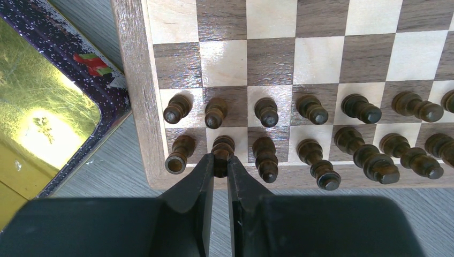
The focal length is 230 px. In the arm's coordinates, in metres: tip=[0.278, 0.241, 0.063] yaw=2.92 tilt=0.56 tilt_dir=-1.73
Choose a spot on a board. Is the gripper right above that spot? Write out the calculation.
Board: pixel (240, 51)
Spot straight below the gripper: (219, 159)
Error right in the image ≈ 0.013 m
Error up in the image ≈ 0.066 m
Image right, in the arm's axes = (cos(yaw), sin(yaw)) = (cos(2.92), sin(2.92)) = (-0.976, 0.220)
Image up, in the arm's axes = (-sin(yaw), cos(yaw)) = (-0.220, -0.976)
Move = error right × image right + error up × image up = 0.013 × (-0.976, 0.220) + 0.066 × (-0.220, -0.976) = (-0.027, -0.062) m
Goal = tip + move = (0.278, 0.241) + (-0.027, -0.062) = (0.251, 0.179) m
Distance to move = √((-0.027)² + (-0.062)²) = 0.068 m
Lined up (within 0.02 m)? 0.068 ≥ 0.02, so no
